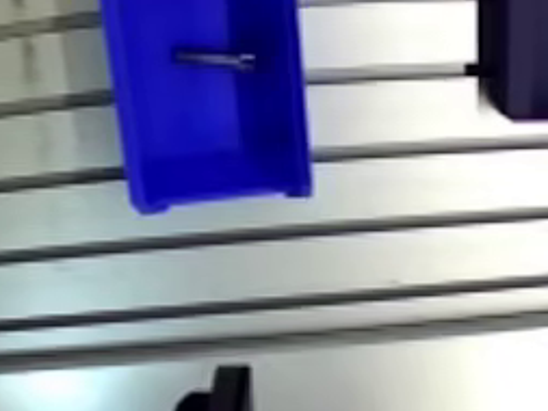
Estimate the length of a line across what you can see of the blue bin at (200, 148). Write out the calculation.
Real size ≈ 10.2 cm
Opposite edges: (111, 72), (302, 51)
Size in the image = sqrt((302 - 111)^2 + (72 - 51)^2) = 192 px
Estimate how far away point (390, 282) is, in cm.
56.1
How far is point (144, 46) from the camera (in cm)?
48.2
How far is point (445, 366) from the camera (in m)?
0.579
